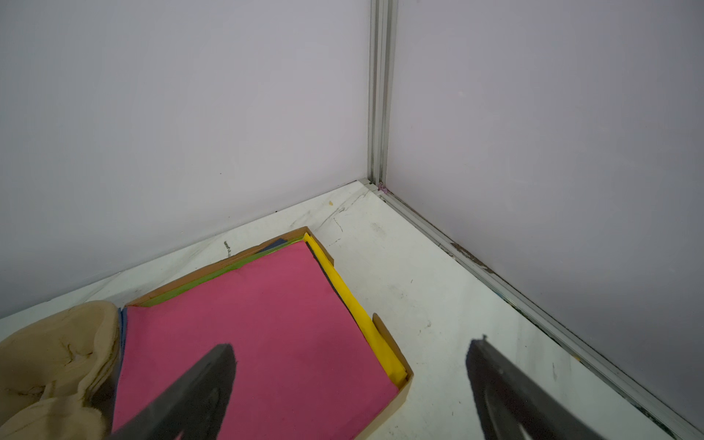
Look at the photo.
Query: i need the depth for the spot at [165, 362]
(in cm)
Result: 21.4 centimeters
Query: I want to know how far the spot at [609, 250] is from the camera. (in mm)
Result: 259 millimeters
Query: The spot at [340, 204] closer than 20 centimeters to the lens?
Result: No
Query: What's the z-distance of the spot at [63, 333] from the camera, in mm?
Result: 248 millimeters
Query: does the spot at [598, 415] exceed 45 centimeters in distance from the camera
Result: No
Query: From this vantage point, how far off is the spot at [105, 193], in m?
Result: 0.326 meters
